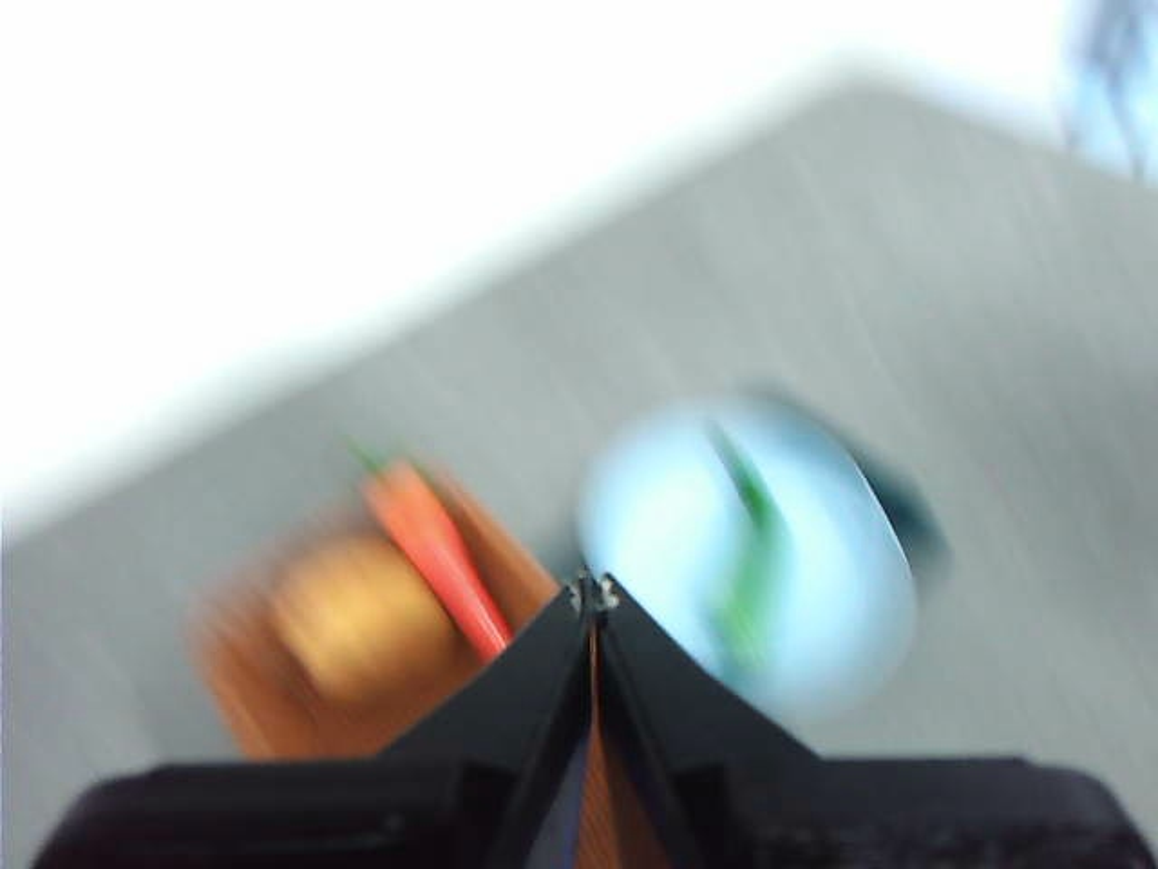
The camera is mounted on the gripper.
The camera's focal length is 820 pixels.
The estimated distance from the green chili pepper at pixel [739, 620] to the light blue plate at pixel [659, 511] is 10.4 cm.
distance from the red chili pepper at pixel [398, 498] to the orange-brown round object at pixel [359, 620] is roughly 8.2 cm
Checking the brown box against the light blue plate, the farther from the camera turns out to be the light blue plate.
